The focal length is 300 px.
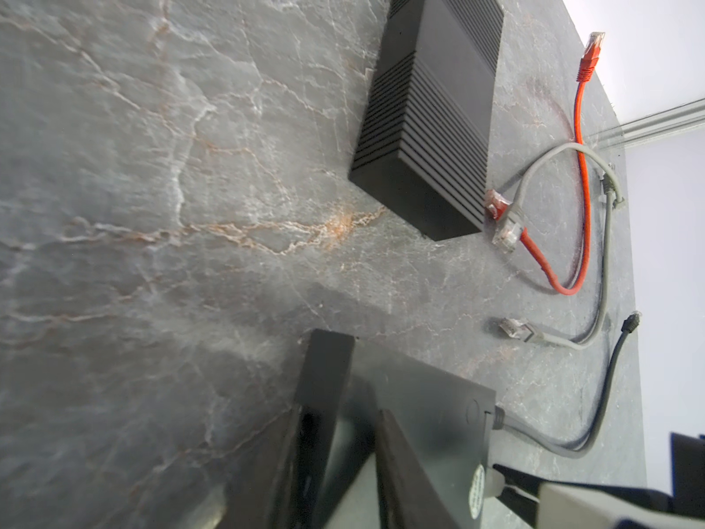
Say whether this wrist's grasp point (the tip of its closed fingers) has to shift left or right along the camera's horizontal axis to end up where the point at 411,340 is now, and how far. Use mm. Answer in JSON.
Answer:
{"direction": "right", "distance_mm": 37}

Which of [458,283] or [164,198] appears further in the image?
[458,283]

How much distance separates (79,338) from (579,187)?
47.2 cm

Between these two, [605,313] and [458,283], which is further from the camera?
[605,313]

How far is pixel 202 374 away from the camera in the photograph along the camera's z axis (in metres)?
0.088

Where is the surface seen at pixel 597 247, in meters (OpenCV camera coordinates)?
(0.322, -0.022, 0.419)

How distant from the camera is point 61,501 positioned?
66 mm

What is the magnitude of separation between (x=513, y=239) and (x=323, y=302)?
0.125 m

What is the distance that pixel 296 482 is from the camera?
6.7 centimetres

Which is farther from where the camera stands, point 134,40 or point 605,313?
point 605,313

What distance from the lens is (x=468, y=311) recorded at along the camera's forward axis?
0.192m

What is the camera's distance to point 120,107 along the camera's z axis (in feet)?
0.255

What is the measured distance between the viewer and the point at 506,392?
8.58 inches

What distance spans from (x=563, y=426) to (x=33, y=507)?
1.167 feet

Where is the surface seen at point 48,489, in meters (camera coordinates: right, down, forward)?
(-0.071, 0.049, 0.065)

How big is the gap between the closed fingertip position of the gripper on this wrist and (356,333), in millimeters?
43

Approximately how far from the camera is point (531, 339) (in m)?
0.220

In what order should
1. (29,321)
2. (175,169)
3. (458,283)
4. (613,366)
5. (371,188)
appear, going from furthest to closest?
(613,366) > (458,283) > (371,188) > (175,169) > (29,321)

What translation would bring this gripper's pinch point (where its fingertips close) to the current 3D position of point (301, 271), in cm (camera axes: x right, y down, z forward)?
(-1.2, -4.7, 1.9)

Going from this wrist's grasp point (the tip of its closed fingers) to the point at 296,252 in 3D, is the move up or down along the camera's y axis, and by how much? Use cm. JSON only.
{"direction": "up", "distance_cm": 5.4}

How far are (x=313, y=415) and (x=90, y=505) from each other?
0.058 m

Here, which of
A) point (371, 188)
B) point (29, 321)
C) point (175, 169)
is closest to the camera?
point (29, 321)

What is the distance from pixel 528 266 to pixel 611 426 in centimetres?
29.5

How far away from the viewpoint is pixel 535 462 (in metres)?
0.242

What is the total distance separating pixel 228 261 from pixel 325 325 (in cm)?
4.5

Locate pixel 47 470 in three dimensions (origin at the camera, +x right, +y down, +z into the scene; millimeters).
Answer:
(-71, 45, 65)

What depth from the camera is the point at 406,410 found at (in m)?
0.102
